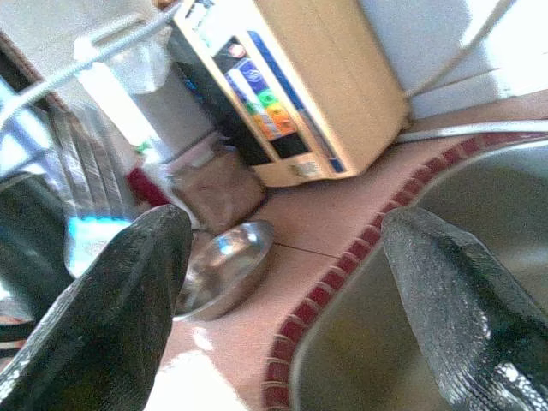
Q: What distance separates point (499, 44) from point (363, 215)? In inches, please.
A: The distance is about 8.9 in.
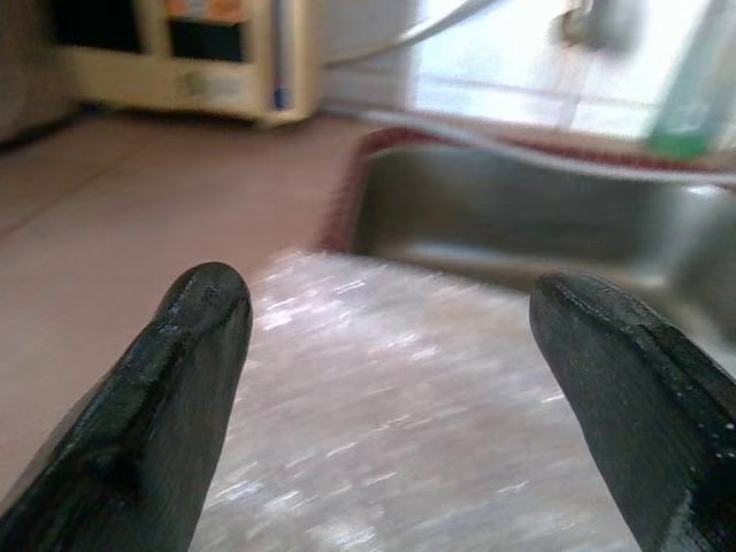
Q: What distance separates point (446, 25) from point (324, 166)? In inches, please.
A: The distance is about 9.4 in.
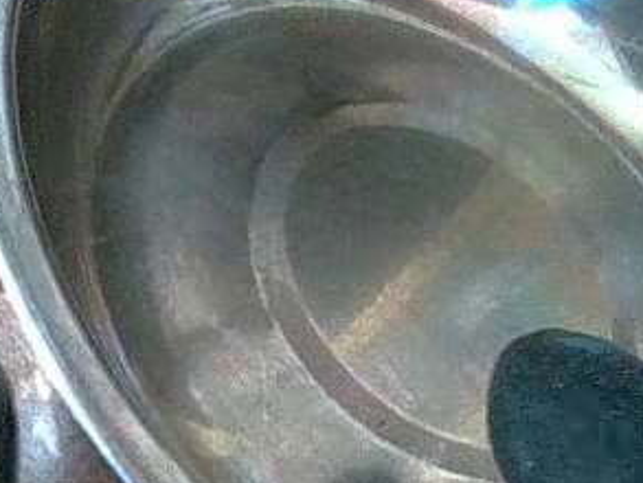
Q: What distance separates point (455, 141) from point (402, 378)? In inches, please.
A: The distance is about 2.3 in.
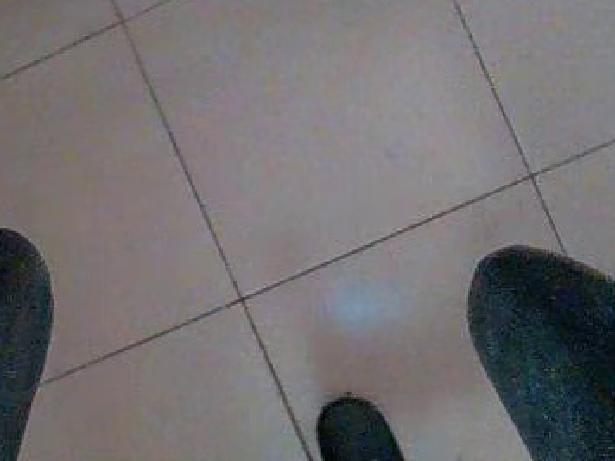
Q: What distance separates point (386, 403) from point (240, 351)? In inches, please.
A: The distance is about 5.6 in.
